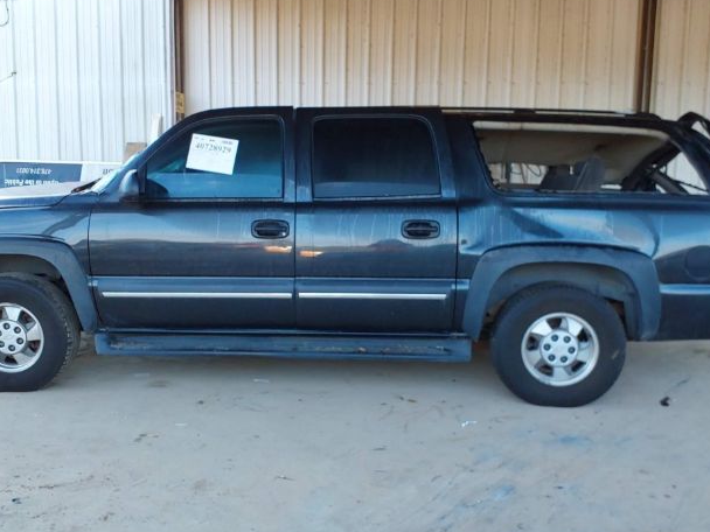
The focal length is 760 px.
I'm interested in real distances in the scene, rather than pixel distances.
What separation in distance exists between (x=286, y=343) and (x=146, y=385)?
1127 millimetres

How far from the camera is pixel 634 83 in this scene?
10.0 m

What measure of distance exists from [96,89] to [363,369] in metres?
7.08

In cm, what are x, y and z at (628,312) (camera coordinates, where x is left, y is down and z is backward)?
(-171, 29, -478)

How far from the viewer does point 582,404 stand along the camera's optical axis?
4.82m

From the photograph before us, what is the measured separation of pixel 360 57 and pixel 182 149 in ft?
19.4

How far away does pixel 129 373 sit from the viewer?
5.51m

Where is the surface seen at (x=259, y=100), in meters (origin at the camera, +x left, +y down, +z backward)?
(1.33, -2.30, -10.56)

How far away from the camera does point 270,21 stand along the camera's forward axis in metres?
10.3

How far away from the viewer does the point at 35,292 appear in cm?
481

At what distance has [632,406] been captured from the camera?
16.2 feet

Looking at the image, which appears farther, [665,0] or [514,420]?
[665,0]

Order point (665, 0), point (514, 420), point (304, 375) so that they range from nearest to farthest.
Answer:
point (514, 420) → point (304, 375) → point (665, 0)

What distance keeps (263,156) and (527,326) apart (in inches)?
77.6

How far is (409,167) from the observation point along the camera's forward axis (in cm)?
484

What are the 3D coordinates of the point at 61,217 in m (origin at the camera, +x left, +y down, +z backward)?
(1.87, -0.31, -4.82)

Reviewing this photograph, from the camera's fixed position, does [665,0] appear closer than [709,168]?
No

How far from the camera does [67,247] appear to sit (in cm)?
480

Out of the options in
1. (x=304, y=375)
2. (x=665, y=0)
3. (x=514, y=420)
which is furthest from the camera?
(x=665, y=0)

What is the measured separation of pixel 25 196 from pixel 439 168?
9.02 feet

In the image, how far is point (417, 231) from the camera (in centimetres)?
469

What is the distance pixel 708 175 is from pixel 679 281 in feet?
2.31

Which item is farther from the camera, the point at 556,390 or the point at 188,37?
the point at 188,37
